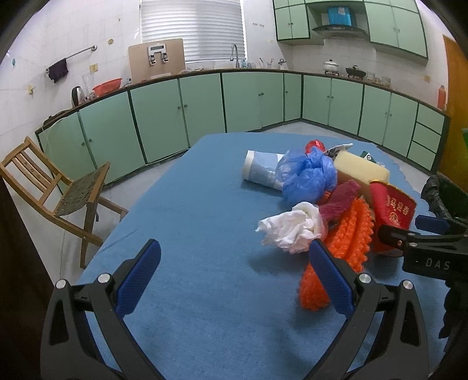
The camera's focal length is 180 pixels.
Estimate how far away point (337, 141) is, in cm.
45.6
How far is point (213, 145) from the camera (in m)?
0.472
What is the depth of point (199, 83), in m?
1.412
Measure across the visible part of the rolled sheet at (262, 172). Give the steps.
Real span ≈ 5.8 cm
Edge pixels: (261, 185), (265, 152)
Apparent span = √((265 - 261)² + (185 - 152)²) = 33 px
